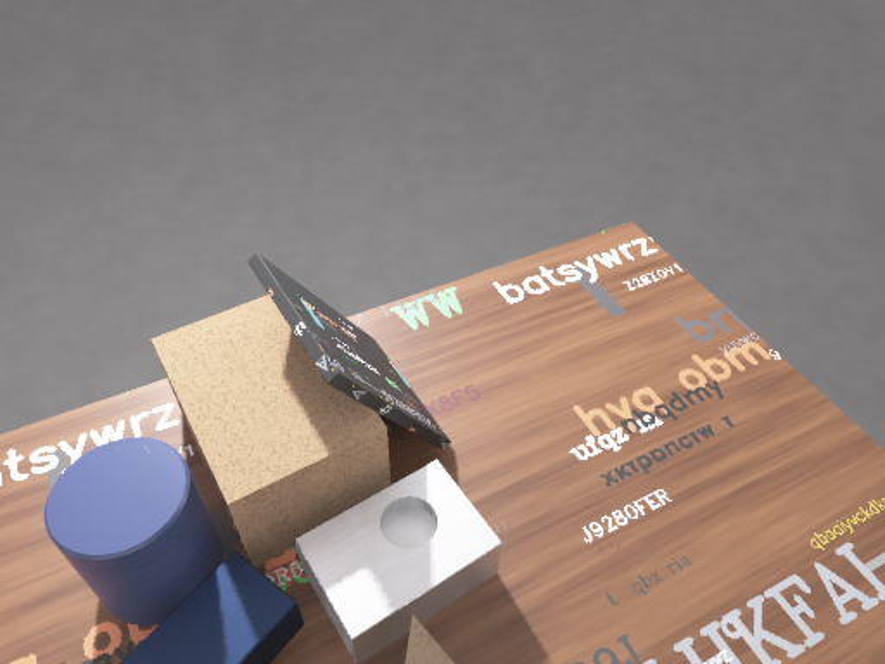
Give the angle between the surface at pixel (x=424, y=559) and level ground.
0 degrees
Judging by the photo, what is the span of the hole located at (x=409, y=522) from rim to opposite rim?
0.026 m
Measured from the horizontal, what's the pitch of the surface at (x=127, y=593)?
90 degrees
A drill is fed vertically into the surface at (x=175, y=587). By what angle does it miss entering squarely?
90 degrees
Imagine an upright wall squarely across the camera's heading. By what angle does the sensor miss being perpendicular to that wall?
43 degrees
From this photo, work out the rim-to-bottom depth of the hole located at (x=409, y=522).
0.009 m
